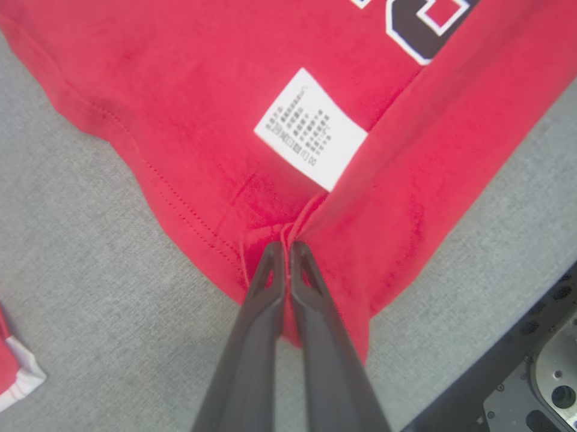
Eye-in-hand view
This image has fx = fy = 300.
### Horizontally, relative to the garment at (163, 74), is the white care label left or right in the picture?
Right

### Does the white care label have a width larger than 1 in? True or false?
True

